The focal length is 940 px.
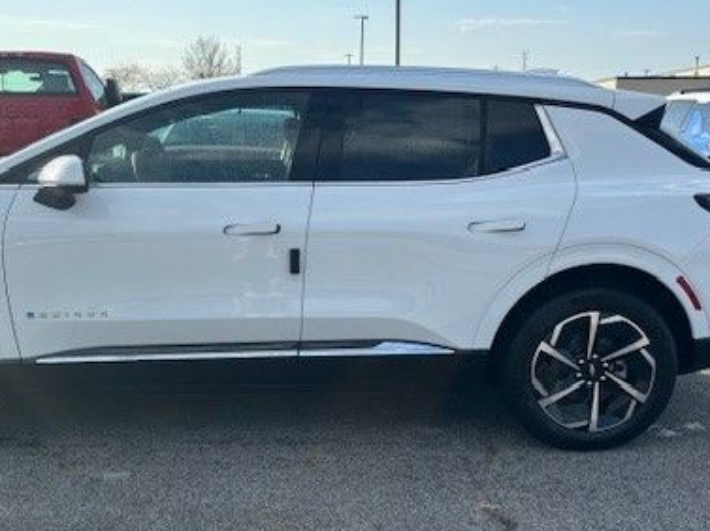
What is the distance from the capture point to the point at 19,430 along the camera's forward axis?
4.51 metres

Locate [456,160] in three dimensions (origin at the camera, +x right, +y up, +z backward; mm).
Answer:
(459, 473, -4345)

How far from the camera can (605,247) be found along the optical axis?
4350 millimetres

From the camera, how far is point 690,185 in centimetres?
444

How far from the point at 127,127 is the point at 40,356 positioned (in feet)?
3.57

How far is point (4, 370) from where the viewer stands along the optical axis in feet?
13.5

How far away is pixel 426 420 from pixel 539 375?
70 cm

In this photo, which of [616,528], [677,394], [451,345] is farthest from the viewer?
[677,394]

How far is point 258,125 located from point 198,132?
10.8 inches

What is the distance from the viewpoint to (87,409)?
4822mm

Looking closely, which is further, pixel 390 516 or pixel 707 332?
pixel 707 332

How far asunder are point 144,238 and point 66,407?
52.7 inches

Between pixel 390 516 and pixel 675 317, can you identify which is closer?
pixel 390 516

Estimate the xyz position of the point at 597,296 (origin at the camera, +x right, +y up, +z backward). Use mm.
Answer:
(1106, -144, -4378)

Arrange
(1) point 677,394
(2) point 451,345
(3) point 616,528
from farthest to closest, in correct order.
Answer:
(1) point 677,394 > (2) point 451,345 > (3) point 616,528

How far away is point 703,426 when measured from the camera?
4892 millimetres

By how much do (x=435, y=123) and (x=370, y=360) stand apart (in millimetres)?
1123

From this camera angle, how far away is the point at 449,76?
14.7ft

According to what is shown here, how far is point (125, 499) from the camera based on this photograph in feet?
12.4

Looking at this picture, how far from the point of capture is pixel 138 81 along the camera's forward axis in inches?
2312

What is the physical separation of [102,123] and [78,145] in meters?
0.15

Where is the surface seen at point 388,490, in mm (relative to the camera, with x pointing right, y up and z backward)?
(142, -949, -3952)

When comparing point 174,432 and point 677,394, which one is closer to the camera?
point 174,432
